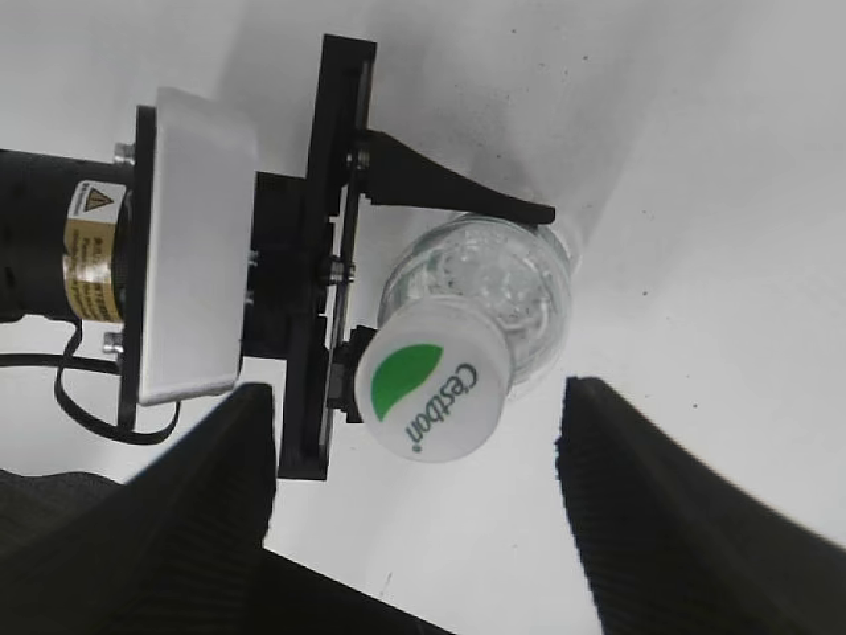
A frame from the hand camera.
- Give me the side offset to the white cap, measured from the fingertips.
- Right by 0.3 cm
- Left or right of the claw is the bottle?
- Right
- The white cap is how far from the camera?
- 13.0 cm
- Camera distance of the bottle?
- 14.0 cm
